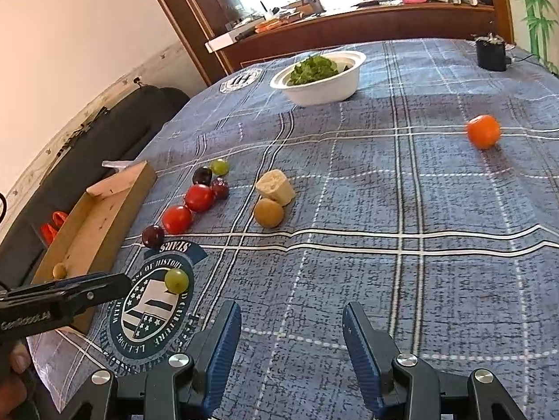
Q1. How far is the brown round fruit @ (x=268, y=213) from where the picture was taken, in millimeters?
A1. Approx. 236 mm

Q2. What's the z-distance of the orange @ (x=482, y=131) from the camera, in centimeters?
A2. Approx. 19.4 cm

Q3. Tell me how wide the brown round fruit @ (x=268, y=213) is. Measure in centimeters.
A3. Approx. 2.7 cm

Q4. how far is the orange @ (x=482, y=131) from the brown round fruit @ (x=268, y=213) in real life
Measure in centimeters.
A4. Approx. 21.7 cm

